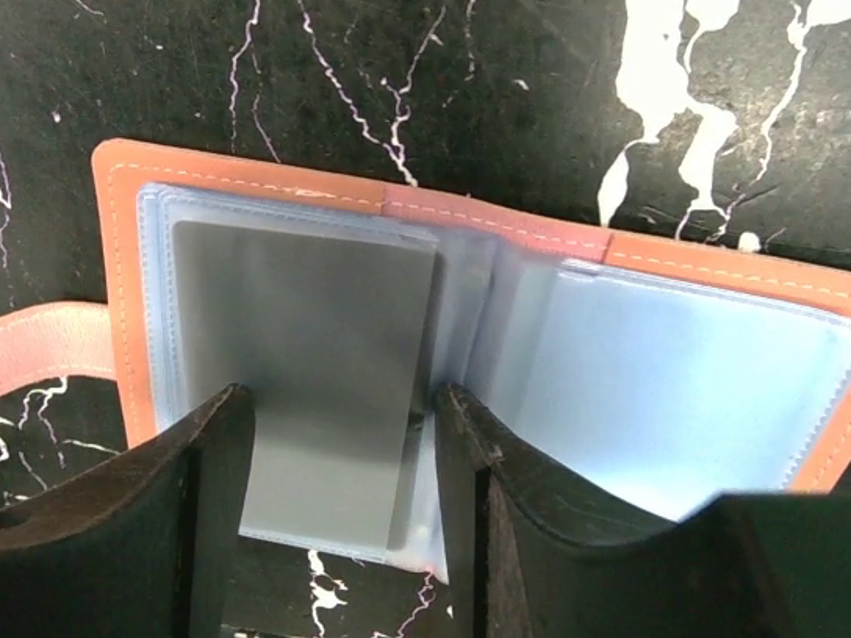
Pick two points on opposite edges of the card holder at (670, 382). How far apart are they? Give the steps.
Real size: about 14.4 cm
Edge pixels: (150, 355), (806, 452)
Size in the image = sqrt((806 - 150)^2 + (452 - 355)^2) = 663 px
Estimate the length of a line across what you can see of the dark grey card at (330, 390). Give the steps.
Real size: about 5.2 cm
Edge pixels: (185, 376), (411, 398)
Size in the image = sqrt((411 - 185)^2 + (398 - 376)^2) = 227 px
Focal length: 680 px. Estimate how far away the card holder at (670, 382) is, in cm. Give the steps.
Depth = focal length * real size / size in the image = 680 * 14.4 / 663 = 14.8 cm
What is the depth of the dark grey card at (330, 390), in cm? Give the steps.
Depth = focal length * real size / size in the image = 680 * 5.2 / 227 = 15.6 cm
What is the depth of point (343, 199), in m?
0.13
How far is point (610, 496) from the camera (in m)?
0.08
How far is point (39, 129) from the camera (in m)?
0.14
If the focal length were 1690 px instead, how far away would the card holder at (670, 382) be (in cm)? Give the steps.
Depth = focal length * real size / size in the image = 1690 * 14.4 / 663 = 36.7 cm
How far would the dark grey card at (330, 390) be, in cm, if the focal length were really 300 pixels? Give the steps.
Depth = focal length * real size / size in the image = 300 * 5.2 / 227 = 6.9 cm
